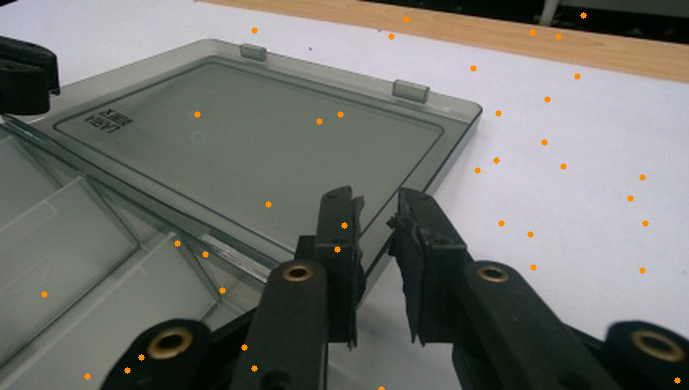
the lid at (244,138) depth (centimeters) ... 18.3
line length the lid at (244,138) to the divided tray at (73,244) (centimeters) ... 8.8
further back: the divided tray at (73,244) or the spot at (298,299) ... divided tray at (73,244)
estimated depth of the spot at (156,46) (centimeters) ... 28.6
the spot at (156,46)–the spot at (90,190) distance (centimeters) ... 21.4
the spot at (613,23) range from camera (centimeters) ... 153.4
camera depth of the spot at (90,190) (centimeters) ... 12.0
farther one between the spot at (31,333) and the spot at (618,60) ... spot at (618,60)
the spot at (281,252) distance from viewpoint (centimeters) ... 11.9
